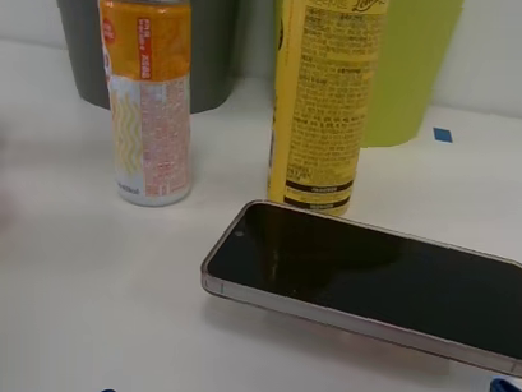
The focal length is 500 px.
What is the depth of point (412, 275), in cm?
25.5
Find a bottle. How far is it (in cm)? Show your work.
Location: (331, 61)
Opposite edges: (279, 30), (380, 44)
Size in pixels = √((380 − 279)² + (44 − 30)²) = 102 px
True size ≈ 6.2 cm
Distance = focal length × true size ÷ size in pixels = 500 × 6.2 ÷ 102 = 30.4 cm
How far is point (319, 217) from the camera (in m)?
0.29
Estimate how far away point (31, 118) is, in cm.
44.1
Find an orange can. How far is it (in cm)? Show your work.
Location: (144, 93)
Opposite edges: (109, 94), (189, 94)
Size in pixels = 189 − 109 = 80 px
True size ≈ 4.9 cm
Distance = focal length × true size ÷ size in pixels = 500 × 4.9 ÷ 80 = 30.6 cm
